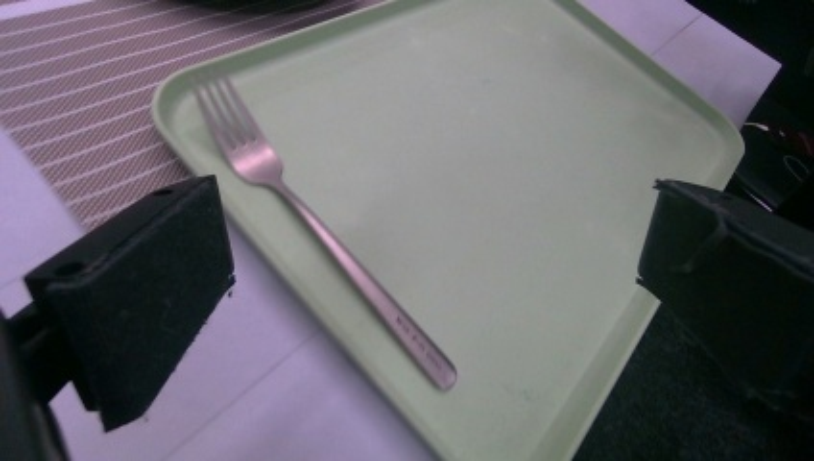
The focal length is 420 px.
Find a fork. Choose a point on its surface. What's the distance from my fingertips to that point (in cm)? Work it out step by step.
Where the fingertips would meet: pixel (425, 212), depth ~ 10.8 cm
Fork: pixel (327, 239), depth ~ 20.5 cm
Forward = object depth - fingertip depth = 20.5 - 10.8 = 9.7 cm
Right of the fingertips ~ -4.4 cm
Down from the fingertips ~ 0.9 cm
Straight-line distance = sqrt(forward**2 + right**2 + down**2) = sqrt(9.7**2 + (-4.4)**2 + 0.9**2) = 10.7 cm
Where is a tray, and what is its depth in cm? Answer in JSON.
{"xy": [519, 123], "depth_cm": 29.3}
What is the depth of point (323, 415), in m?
0.168
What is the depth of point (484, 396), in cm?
18.8
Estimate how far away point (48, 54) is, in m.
0.216
